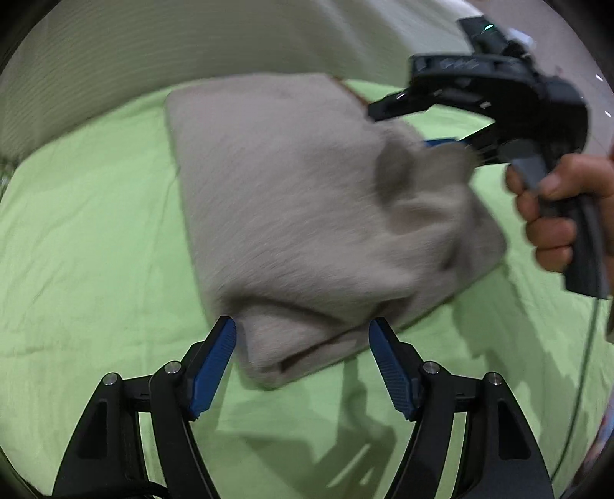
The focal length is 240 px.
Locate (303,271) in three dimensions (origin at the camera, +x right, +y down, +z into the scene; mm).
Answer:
(0, 6, 106)

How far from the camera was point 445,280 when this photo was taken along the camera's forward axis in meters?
0.139

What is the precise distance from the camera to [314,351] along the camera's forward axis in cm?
11.7

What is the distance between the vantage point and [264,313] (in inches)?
4.42

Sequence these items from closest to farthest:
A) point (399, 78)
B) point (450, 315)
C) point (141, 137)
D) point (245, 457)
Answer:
point (245, 457) → point (450, 315) → point (141, 137) → point (399, 78)

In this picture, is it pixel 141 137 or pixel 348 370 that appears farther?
pixel 141 137

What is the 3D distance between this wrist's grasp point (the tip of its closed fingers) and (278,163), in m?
0.094

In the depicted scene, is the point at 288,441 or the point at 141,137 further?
the point at 141,137

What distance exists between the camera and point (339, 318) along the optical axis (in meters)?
0.116

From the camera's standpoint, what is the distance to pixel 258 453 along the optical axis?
0.311ft

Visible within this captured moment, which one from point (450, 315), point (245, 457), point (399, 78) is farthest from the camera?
point (399, 78)

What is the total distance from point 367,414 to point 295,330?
0.215 feet

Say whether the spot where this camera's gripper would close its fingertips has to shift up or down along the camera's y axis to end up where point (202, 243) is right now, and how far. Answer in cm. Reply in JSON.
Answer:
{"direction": "up", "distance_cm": 4.3}

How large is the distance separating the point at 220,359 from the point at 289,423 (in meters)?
0.056

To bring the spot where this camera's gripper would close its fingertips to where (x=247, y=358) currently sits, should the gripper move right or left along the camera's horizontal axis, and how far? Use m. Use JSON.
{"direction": "left", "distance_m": 0.028}

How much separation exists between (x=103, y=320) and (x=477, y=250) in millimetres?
291

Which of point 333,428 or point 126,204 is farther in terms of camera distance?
point 126,204

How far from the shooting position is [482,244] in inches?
6.23

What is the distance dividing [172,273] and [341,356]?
119mm

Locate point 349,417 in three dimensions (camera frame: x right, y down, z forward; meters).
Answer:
(0.025, 0.087, 0.107)

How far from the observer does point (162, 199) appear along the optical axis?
0.557 ft

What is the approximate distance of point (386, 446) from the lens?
0.098 meters

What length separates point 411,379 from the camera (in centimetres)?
6.5

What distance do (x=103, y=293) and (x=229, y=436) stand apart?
133 mm

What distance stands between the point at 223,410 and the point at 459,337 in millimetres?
159

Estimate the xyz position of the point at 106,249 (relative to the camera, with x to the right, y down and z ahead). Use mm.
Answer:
(-161, -7, 144)

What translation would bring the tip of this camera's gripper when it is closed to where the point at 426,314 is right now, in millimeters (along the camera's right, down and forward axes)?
(85, 4, 13)
